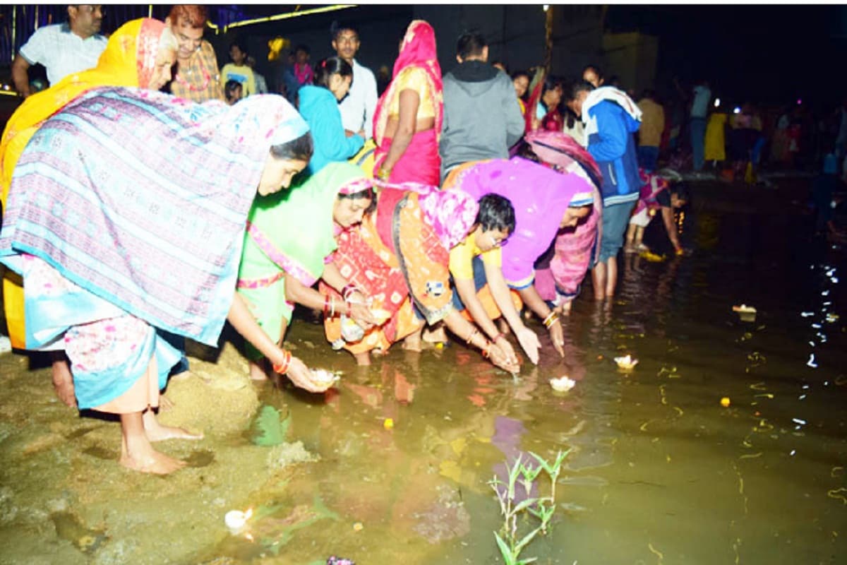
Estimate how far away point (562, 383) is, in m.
3.996
